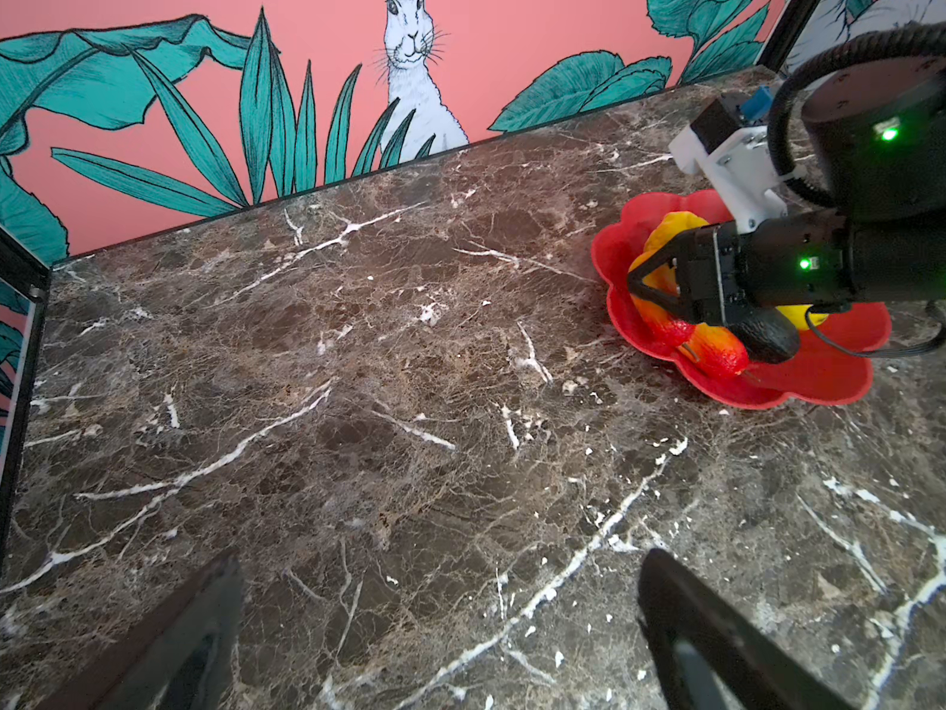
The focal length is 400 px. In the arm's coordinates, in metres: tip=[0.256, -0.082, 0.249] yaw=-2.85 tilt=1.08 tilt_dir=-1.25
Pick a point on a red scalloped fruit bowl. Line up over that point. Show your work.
Red scalloped fruit bowl: pixel (826, 377)
Spot straight below the gripper: (452, 624)
Error right in the picture ~ 0.324 m
Error up in the picture ~ 0.161 m
Picture right, in the arm's axes = (cos(yaw), sin(yaw)) = (cos(-2.85), sin(-2.85)) = (-0.958, -0.287)
Picture up, in the arm's axes = (-sin(yaw), cos(yaw)) = (0.287, -0.958)
Move = error right * picture right + error up * picture up = 0.324 * (-0.958, -0.287) + 0.161 * (0.287, -0.958) = (-0.264, -0.247) m
Goal = tip + move = (0.256, -0.082) + (-0.264, -0.247) = (-0.008, -0.329) m
Distance to move = sqrt((-0.264)**2 + (-0.247)**2) = 0.362 m
Lined up already (within 0.02 m)? 0.362 >= 0.02, so no
